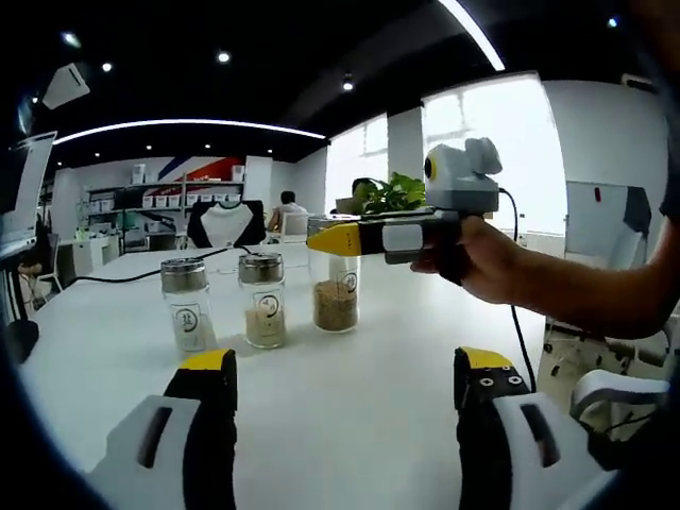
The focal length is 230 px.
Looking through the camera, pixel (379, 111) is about 303.2 centimeters away.
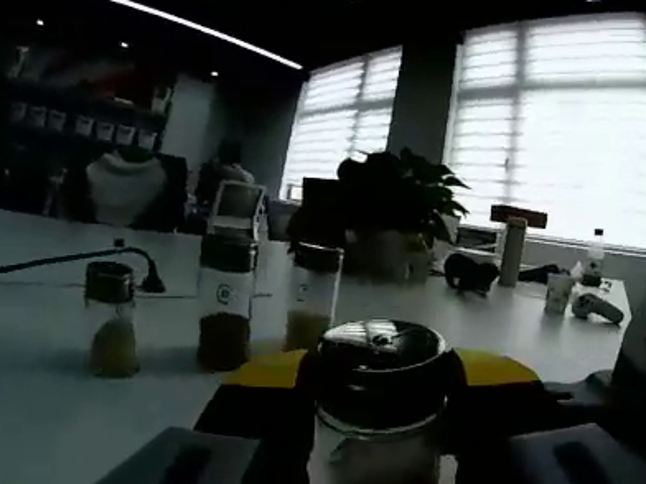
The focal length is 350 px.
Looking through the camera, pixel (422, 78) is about 279.7 centimeters away.
